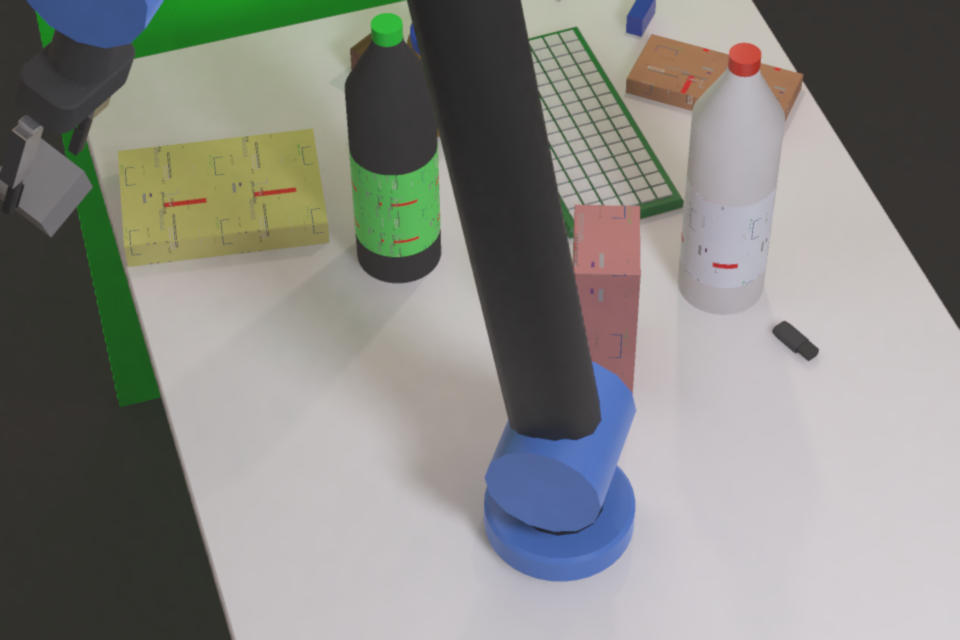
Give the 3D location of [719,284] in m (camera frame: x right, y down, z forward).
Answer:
(0.239, -0.035, 2.150)

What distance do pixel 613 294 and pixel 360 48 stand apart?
54.4cm

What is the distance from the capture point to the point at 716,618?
193.9 centimetres

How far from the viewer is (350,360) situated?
84.55 inches

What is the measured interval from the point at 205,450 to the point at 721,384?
50.8 cm

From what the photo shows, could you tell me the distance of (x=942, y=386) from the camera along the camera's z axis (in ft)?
6.947

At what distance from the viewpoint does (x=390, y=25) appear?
6.599 feet

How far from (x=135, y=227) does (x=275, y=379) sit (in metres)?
0.240

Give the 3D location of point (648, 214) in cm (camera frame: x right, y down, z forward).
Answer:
(17.8, -11.1, 227.0)

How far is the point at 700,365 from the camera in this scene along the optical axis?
2.139 metres

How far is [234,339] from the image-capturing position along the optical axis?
7.111 feet

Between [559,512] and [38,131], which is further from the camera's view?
[559,512]

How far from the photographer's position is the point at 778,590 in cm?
195.9

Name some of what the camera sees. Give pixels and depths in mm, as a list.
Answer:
- keyboard [594,133]: 2338 mm
- bottle [393,158]: 2083 mm

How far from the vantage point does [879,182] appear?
3.570 metres

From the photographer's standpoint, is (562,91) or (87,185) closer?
(87,185)

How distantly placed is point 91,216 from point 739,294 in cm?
113.4

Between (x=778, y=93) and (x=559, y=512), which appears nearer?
(x=559, y=512)
